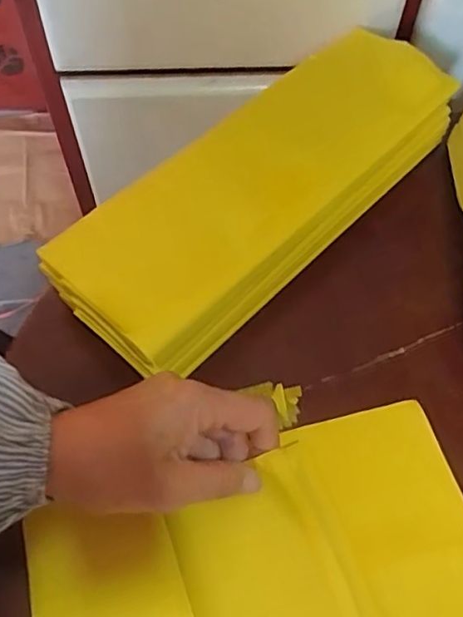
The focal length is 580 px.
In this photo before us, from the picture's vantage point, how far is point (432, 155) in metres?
0.534

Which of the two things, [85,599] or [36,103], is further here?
[36,103]

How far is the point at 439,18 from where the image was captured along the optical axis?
1.760 feet

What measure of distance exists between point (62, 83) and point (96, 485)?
443 millimetres

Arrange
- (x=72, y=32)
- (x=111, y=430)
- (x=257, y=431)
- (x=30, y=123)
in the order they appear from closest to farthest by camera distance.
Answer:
(x=111, y=430)
(x=257, y=431)
(x=72, y=32)
(x=30, y=123)

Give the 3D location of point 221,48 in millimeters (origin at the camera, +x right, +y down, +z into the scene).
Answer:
(-10, -255, 558)

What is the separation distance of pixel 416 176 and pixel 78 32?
1.122 feet

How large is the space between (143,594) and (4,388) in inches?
5.90

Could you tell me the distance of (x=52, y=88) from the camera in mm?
598

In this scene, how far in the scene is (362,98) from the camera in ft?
1.550

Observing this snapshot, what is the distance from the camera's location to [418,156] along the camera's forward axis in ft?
1.674

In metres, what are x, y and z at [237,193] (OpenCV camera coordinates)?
(0.004, -0.083, 0.413)

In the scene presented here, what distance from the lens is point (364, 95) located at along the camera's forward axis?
0.475 metres

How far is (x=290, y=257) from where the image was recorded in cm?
42.9

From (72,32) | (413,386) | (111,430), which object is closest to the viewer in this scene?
(111,430)

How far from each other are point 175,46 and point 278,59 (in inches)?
4.03

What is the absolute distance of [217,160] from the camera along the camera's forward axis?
427mm

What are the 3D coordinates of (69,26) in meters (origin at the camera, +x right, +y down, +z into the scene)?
(-0.151, -0.263, 0.530)

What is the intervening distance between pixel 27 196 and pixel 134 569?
94.1 cm

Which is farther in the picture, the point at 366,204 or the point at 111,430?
the point at 366,204

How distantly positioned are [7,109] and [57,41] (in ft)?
2.525

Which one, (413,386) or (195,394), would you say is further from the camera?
(413,386)

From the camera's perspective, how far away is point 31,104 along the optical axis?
1221 millimetres
